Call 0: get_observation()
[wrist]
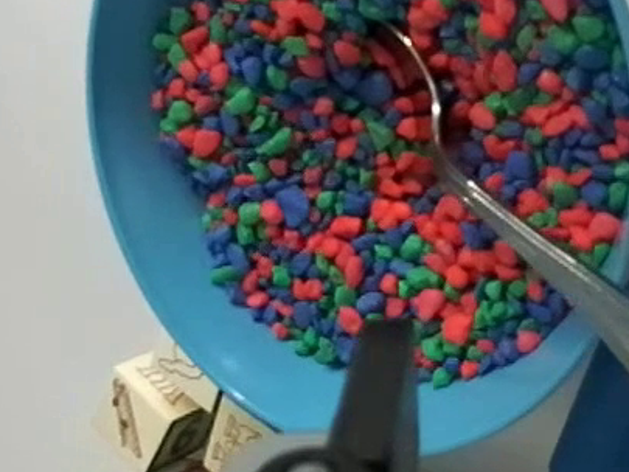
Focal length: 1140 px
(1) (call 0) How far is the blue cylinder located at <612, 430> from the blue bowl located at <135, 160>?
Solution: The Euclidean distance from the blue cylinder located at <612, 430> to the blue bowl located at <135, 160> measures 16.6 cm.
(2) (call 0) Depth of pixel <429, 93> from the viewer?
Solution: From the lens, pixel <429, 93> is about 31.0 cm away.
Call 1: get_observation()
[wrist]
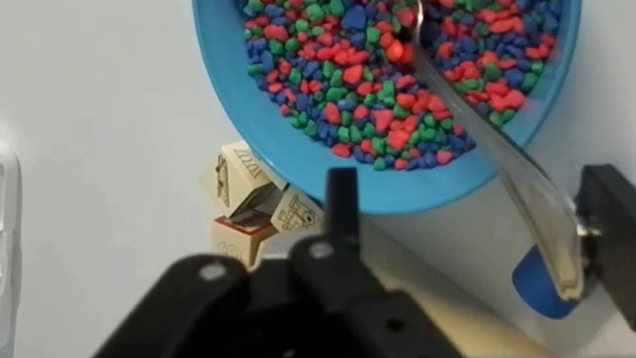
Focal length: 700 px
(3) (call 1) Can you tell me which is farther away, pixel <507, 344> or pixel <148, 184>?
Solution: Comparing pixel <507, 344> with pixel <148, 184>, the object at greater depth is pixel <148, 184>.
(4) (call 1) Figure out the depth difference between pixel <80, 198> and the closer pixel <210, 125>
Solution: The distance from the camera to pixel <80, 198> exceeds that to pixel <210, 125> by 10.9 cm.
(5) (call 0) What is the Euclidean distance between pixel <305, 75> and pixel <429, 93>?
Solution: The distance of pixel <305, 75> from pixel <429, 93> is about 4.4 cm.
